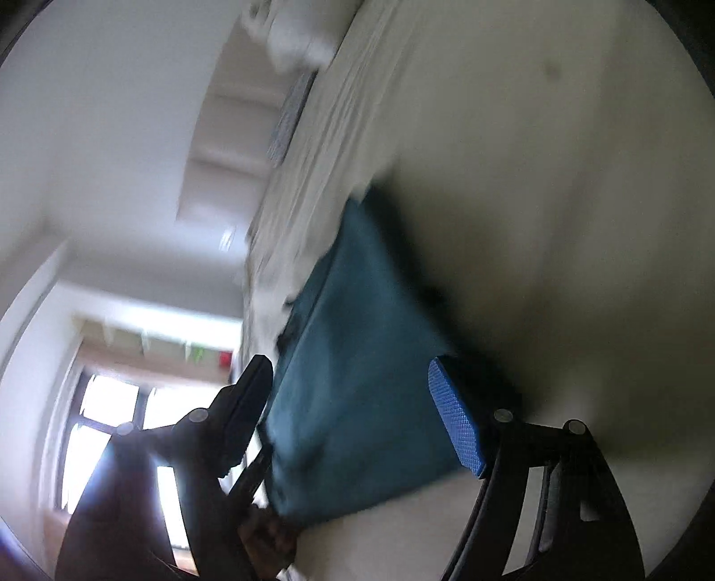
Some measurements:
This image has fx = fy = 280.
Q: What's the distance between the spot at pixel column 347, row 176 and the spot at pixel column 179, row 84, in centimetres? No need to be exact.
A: 195 cm
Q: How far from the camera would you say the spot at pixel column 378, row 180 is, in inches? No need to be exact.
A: 10 in
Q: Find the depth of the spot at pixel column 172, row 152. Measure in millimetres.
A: 1617 mm
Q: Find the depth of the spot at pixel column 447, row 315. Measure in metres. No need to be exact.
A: 0.15 m
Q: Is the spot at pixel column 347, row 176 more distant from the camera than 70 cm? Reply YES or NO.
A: NO
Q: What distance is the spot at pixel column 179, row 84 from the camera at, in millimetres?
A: 1215 mm
